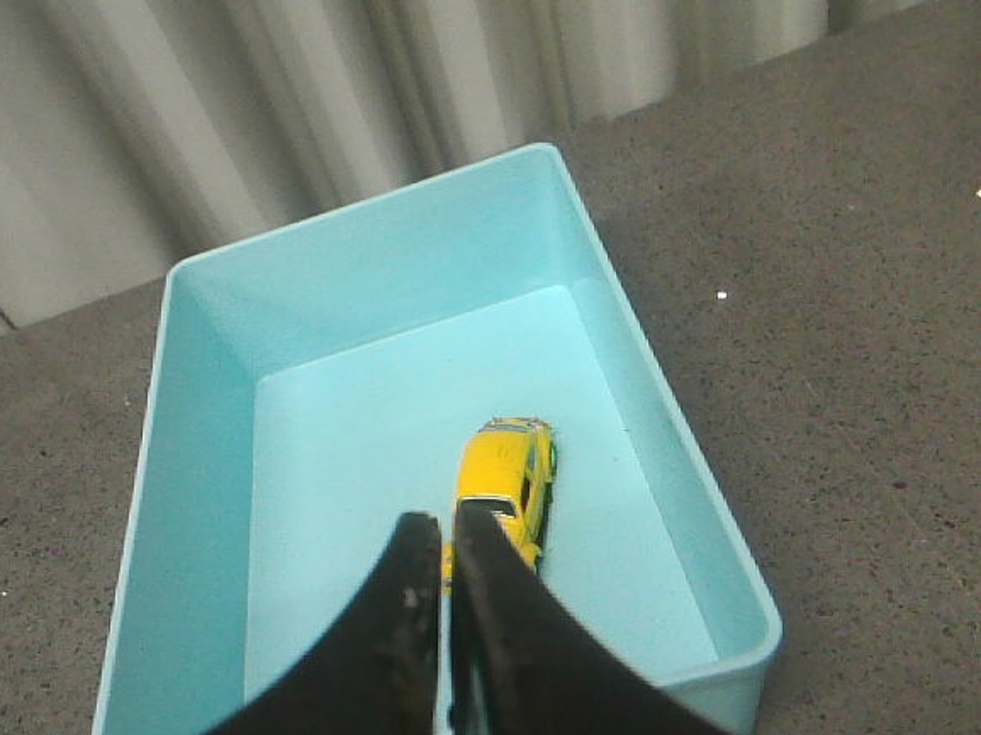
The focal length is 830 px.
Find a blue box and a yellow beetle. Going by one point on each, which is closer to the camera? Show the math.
Blue box: pixel (338, 348), depth ≈ 55.9 cm
Yellow beetle: pixel (508, 465), depth ≈ 41.4 cm
Depths: 41.4 < 55.9
Closer: yellow beetle
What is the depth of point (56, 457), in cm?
57.4
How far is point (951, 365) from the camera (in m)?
0.442
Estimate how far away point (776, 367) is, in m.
0.470
